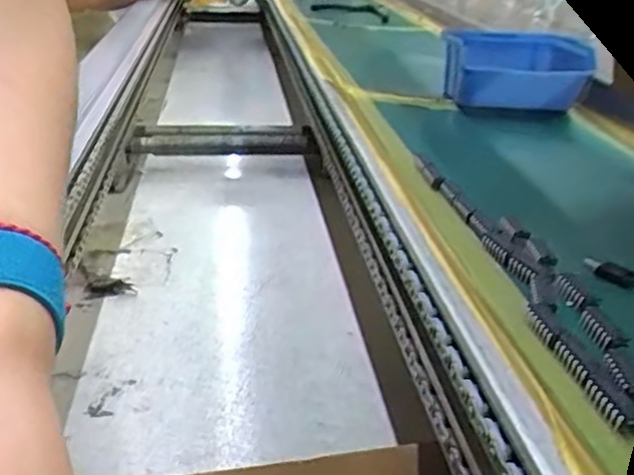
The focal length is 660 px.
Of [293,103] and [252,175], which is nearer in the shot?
[252,175]

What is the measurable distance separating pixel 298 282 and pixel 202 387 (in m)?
0.133

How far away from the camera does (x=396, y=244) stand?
1.041 ft

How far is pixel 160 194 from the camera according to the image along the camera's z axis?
646mm

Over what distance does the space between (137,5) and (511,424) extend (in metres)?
0.982

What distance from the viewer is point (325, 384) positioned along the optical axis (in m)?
0.379

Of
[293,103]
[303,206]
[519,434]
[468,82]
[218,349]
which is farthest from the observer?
[293,103]

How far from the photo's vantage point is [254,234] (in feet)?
1.838

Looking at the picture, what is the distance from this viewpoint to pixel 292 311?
1.465 ft

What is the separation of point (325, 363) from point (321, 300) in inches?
2.70

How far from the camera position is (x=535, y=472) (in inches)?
7.12

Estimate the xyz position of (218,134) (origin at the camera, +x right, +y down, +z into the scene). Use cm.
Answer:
(-10.4, -10.8, 69.0)

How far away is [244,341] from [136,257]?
0.477ft

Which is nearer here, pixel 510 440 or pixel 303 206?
pixel 510 440

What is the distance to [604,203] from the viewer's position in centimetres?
38.9

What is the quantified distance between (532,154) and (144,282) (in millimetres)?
289

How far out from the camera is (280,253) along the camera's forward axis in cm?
53.0

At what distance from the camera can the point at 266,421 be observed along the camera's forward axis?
1.149ft

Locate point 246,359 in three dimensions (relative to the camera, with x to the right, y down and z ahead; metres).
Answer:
(-0.043, 0.074, 0.401)

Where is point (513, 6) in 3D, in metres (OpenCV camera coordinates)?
(0.264, -0.311, 0.885)

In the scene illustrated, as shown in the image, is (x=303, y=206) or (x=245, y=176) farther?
(x=245, y=176)

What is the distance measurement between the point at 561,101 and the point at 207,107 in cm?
82.5

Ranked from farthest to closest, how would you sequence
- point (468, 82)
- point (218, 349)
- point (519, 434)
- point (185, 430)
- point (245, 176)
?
point (245, 176) > point (468, 82) > point (218, 349) > point (185, 430) > point (519, 434)
